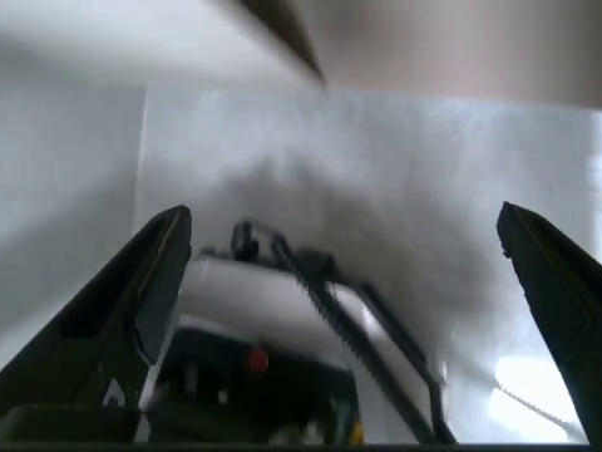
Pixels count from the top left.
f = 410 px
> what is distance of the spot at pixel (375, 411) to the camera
about 47.9 centimetres
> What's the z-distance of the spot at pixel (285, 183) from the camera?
about 77.0 centimetres
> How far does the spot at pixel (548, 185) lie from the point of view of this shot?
about 60.3 centimetres
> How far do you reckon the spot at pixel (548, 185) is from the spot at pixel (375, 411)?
about 41.8 centimetres
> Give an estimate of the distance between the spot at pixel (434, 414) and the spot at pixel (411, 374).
about 5.0 centimetres
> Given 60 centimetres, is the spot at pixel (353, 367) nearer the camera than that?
yes
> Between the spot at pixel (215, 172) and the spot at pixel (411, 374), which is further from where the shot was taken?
the spot at pixel (215, 172)
